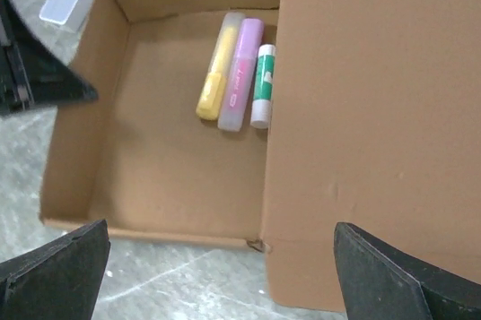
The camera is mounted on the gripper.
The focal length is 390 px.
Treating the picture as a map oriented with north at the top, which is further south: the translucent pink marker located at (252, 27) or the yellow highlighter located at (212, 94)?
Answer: The yellow highlighter
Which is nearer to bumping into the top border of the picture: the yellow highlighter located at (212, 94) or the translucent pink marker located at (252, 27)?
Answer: The translucent pink marker
